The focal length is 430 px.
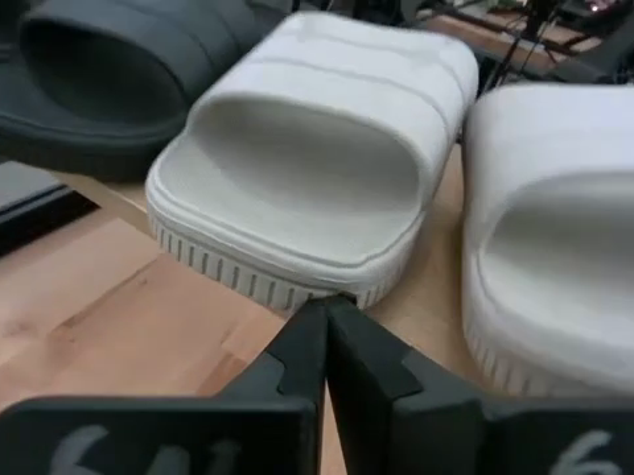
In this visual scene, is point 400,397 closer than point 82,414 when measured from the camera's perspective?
No

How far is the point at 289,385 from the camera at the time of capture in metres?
0.061

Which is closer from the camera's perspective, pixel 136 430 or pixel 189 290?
pixel 136 430

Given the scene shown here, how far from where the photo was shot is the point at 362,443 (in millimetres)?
73

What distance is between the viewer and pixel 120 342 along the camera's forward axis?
28.1 centimetres

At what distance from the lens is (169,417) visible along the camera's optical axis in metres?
0.032

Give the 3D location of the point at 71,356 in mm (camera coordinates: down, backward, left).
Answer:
(77, -264, 159)

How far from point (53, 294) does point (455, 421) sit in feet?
1.068

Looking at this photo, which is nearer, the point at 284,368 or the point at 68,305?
the point at 284,368

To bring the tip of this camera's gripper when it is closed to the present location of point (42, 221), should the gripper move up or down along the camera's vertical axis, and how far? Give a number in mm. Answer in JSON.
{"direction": "up", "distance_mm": 34}

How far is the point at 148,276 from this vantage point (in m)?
0.335

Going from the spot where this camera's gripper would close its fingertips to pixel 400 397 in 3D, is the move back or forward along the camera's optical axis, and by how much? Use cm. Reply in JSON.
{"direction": "back", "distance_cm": 5.0}

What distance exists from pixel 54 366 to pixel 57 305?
0.051 metres

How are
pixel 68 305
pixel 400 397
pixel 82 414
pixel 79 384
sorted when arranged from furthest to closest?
1. pixel 68 305
2. pixel 79 384
3. pixel 400 397
4. pixel 82 414

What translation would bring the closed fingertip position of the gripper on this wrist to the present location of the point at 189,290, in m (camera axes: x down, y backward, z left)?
(0.023, -0.225, 0.104)

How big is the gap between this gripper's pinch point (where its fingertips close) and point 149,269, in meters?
0.270

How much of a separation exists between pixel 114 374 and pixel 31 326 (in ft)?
0.224

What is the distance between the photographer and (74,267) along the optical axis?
0.321m

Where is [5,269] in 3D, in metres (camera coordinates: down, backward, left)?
(0.024, -0.301, 0.232)

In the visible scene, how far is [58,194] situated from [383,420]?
385mm

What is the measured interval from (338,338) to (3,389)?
0.252 meters

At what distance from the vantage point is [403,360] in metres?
0.071

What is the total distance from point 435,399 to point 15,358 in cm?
28.7

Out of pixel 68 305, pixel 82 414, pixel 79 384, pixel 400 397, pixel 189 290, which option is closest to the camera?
pixel 82 414

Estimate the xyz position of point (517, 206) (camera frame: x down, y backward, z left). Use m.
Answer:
(-0.009, -0.131, -0.059)

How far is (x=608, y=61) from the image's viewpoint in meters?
0.556

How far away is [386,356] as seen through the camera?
0.236 ft
